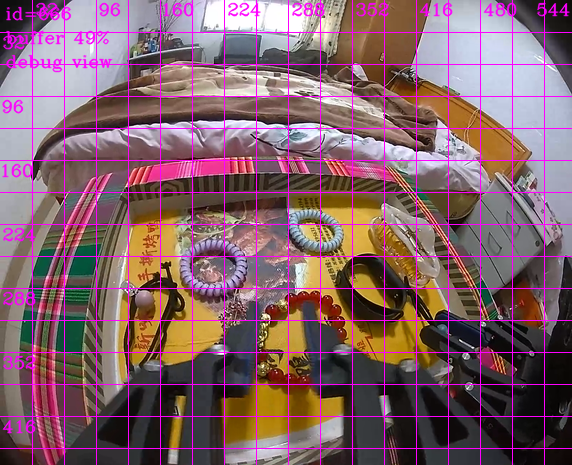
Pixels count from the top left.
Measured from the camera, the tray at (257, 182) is 8 inches away.
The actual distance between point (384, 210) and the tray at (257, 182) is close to 5 inches.
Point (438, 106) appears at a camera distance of 43 inches.
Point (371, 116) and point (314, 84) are 24 inches apart.
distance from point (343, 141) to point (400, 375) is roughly 23 inches
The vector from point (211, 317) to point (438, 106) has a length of 77 inches.
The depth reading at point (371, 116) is 32 inches.
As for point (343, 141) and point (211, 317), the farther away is point (343, 141).
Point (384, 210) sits 8 inches from the camera.
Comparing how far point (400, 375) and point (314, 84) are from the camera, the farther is point (314, 84).
